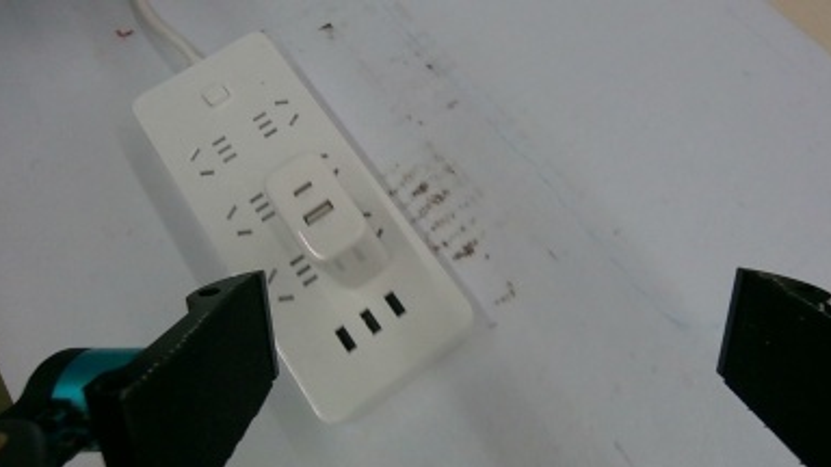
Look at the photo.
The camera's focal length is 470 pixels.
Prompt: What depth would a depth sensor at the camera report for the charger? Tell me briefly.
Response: Depth: 23.2cm.

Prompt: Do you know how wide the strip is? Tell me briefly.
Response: I'd estimate 8.6cm.

